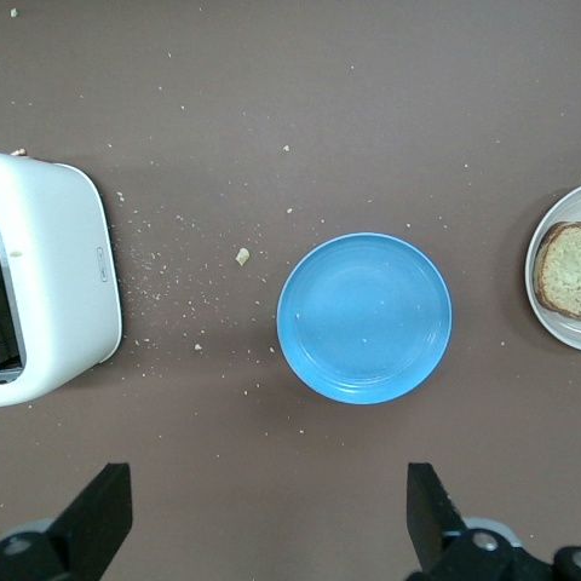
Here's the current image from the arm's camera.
**Question:** How much left-right adjustment before the fingers are lined up with the blue plate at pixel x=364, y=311?
**Answer:** right by 0.084 m

**Question:** sideways and vertical correction to aim the gripper at the toaster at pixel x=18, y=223?
**Answer:** left by 0.222 m; up by 0.102 m

**Question:** Project the fingertip-to-blue plate vector onto the approach axis: how long is it?
**Answer:** ~0.385 m

**Question:** How far ahead of your fingertips is the toaster, counting only the way the gripper faces?
**Answer:** ~0.228 m

